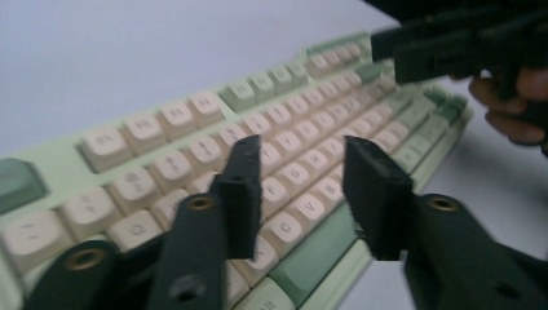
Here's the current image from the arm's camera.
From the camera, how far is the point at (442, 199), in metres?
Roughly 0.073 m from the viewpoint.
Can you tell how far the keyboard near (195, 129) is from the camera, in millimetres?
It's 158 mm away.
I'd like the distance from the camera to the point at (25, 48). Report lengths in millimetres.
Around 209 mm.
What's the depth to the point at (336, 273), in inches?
That's 5.2 in.
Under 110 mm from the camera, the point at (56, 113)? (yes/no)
no
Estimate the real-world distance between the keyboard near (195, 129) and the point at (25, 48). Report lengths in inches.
It's about 6.5 in.
